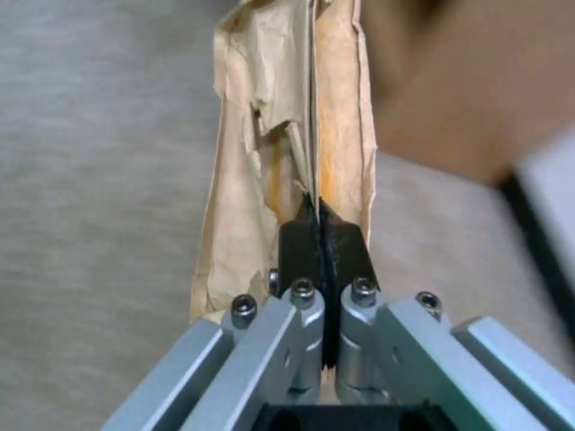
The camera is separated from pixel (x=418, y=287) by 34 centimeters.
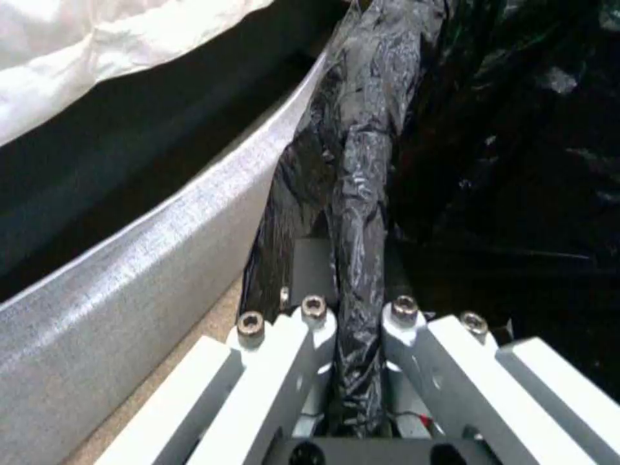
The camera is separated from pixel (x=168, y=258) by 34 centimeters.
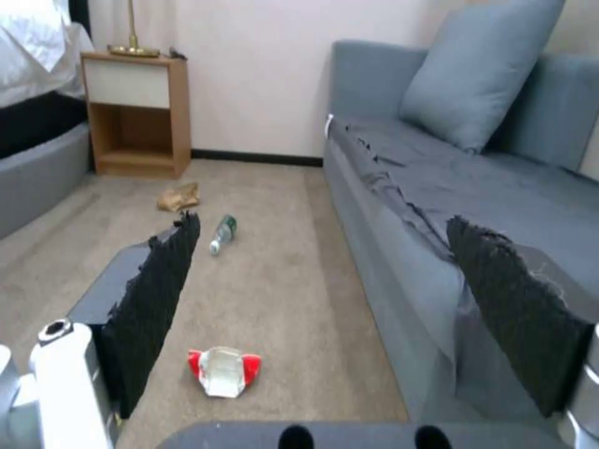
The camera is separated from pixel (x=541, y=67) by 110 centimeters.
